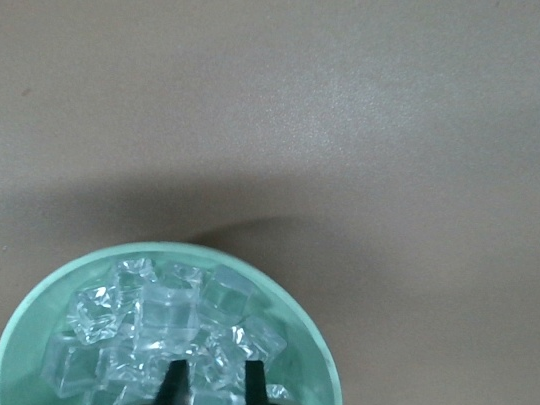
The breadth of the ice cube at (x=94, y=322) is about 0.021 m.
